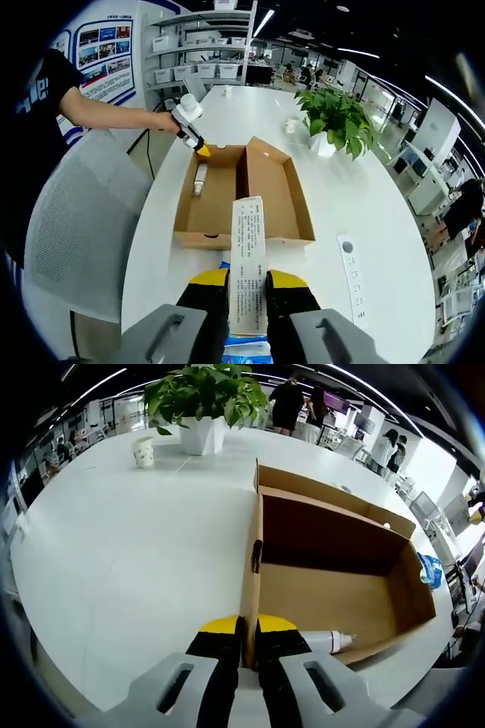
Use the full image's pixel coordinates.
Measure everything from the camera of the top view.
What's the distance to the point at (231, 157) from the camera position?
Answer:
51.3 centimeters
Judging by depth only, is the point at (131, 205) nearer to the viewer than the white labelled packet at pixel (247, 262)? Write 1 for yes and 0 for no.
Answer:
0
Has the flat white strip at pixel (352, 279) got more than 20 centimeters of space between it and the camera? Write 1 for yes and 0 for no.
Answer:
1
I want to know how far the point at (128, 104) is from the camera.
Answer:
150.8 centimeters
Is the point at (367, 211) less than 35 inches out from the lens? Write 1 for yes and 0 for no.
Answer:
1
